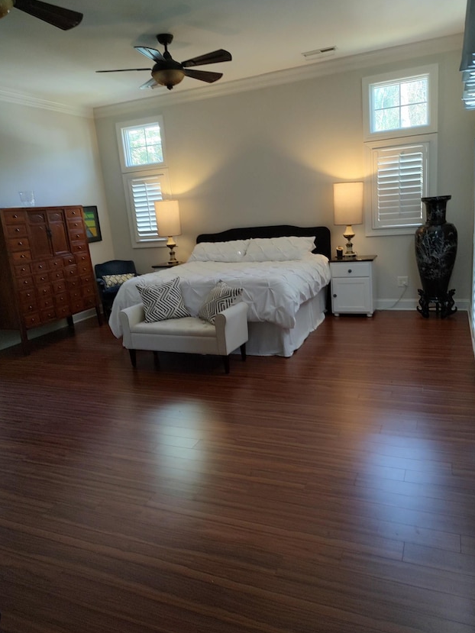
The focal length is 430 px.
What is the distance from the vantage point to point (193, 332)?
3810mm

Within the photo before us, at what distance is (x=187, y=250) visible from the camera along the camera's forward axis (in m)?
6.57

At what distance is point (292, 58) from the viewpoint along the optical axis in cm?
491

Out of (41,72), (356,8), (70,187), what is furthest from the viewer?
(70,187)

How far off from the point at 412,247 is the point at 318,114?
205cm

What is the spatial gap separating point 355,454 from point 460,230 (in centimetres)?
365

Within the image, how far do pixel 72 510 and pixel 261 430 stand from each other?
119 centimetres

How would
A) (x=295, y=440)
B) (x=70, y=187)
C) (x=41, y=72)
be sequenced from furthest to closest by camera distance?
(x=70, y=187) > (x=41, y=72) > (x=295, y=440)

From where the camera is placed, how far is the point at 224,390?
3.47 m

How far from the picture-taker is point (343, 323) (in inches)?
200

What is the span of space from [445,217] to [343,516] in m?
3.98

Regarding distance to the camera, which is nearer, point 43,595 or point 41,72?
point 43,595

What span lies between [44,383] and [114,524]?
235cm

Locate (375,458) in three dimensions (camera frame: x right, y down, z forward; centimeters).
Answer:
(76, 79, 236)

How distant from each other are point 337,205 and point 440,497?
3.87 m

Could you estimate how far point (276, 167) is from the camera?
5721 millimetres

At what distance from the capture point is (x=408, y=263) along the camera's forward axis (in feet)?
17.3

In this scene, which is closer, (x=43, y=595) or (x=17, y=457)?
(x=43, y=595)

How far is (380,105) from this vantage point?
510 centimetres

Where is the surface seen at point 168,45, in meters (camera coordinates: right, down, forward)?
(-0.70, -2.75, 4.29)

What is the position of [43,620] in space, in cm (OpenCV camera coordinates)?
(-71, 112, 158)

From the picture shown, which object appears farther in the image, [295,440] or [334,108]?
[334,108]

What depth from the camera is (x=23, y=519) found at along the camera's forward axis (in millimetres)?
2140
